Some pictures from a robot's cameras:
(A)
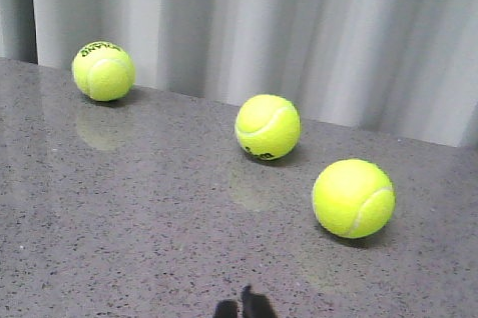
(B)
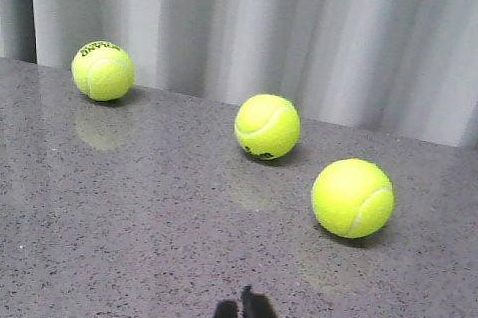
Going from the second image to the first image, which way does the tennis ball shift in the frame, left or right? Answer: left
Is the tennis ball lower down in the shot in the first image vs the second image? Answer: no
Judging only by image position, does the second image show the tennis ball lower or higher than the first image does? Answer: lower
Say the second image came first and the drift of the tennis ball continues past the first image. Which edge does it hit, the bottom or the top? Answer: the top
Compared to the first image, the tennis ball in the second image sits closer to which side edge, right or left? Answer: right
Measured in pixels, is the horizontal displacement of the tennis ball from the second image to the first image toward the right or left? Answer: left
